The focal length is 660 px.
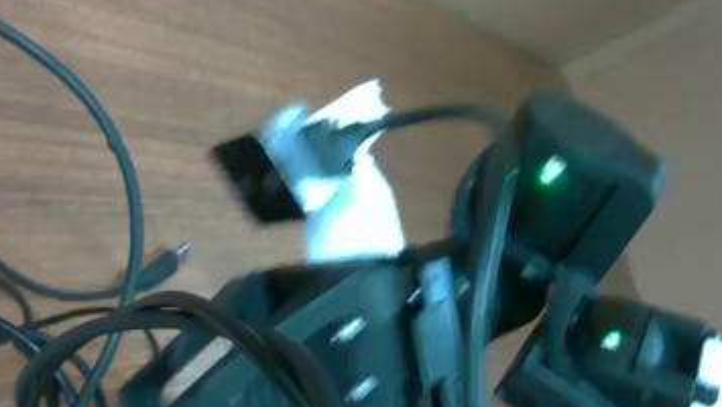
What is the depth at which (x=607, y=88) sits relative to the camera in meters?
1.008

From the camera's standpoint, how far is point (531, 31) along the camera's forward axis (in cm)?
91.4

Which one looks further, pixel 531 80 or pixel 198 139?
pixel 531 80

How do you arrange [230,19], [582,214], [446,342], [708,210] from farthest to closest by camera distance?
[708,210] > [230,19] > [582,214] > [446,342]

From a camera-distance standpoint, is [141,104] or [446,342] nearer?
[446,342]

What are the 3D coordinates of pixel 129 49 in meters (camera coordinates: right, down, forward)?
(-0.152, -0.100, 0.434)

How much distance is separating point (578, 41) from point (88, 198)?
79.4 cm

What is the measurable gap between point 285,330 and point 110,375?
17.8 cm

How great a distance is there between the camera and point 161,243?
1.301ft

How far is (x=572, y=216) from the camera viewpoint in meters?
0.265

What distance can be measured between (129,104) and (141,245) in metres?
0.097

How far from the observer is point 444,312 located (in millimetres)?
235

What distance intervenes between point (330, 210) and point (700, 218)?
816 mm

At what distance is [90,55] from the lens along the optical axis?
0.410 metres

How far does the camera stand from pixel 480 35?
86.4 cm

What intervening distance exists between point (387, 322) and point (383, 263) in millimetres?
21

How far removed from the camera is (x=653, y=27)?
3.170 feet

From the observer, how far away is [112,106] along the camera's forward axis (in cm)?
40.7

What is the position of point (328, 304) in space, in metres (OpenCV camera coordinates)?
(-0.011, 0.033, 0.217)

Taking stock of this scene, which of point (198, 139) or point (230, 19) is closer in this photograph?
point (198, 139)

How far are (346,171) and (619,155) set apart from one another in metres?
0.107

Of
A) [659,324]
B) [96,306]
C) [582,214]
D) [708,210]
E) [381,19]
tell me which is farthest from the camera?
[708,210]

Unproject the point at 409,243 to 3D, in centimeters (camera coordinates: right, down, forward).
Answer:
(4.3, 3.6, 58.7)
